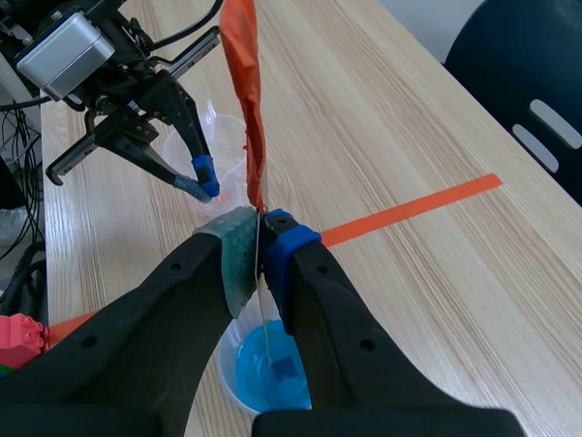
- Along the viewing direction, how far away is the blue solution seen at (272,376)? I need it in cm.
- 33.8 centimeters
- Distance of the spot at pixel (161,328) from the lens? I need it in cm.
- 7.5 centimeters
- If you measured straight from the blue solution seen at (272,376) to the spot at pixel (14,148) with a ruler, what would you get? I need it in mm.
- 1379 millimeters
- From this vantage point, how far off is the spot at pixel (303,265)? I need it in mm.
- 91 millimeters
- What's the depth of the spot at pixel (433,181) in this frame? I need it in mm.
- 467 millimeters
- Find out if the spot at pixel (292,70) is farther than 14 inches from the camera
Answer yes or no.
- yes
